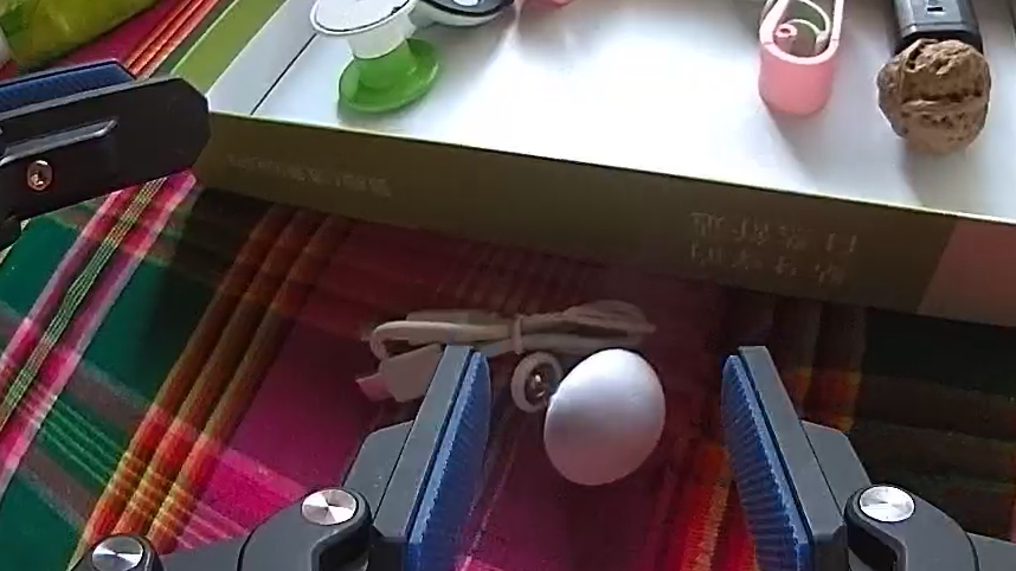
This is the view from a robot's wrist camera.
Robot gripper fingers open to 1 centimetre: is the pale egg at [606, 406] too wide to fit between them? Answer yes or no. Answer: yes
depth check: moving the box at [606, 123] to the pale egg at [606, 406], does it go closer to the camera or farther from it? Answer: closer
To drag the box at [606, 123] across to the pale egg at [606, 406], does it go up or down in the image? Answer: down
